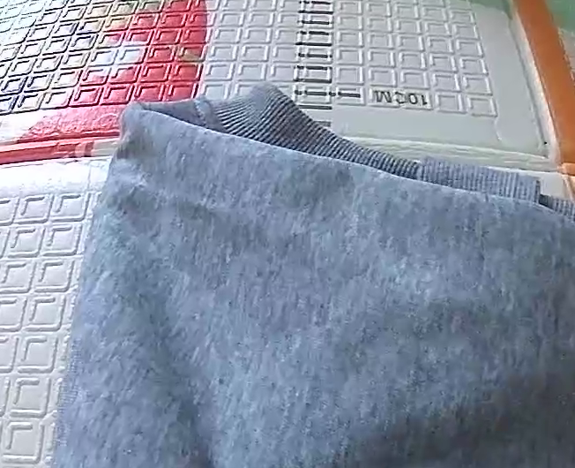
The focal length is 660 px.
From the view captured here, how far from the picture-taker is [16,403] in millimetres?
224

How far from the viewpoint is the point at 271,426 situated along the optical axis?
7.24 inches

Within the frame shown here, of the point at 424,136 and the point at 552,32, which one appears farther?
the point at 552,32

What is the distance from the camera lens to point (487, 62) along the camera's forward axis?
14.24 inches

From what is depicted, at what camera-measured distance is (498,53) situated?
368mm

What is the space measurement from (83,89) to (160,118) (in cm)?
10.7

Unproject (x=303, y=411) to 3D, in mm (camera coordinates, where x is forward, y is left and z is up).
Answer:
(184, -4, -51)

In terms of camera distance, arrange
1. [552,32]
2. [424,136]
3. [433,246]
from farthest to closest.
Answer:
1. [552,32]
2. [424,136]
3. [433,246]

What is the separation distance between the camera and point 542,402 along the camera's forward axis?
0.180m

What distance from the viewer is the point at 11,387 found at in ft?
0.748

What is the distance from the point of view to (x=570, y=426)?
0.178 metres

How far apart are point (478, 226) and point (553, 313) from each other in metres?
0.038

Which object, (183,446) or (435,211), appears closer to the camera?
(183,446)

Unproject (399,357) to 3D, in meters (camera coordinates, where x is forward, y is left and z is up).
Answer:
(0.190, -0.033, -0.036)

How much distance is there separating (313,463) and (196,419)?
0.039 metres

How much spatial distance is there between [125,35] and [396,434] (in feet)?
0.966

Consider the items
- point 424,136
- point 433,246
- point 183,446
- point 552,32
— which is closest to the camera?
point 183,446

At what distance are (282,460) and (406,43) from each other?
0.880 feet

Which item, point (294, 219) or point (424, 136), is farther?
point (424, 136)

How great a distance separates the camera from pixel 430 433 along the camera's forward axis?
0.176m

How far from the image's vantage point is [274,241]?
225 millimetres

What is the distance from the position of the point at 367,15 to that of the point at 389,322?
24.8 centimetres

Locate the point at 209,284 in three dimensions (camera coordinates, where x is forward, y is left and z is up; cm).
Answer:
(22.1, 2.6, -1.6)
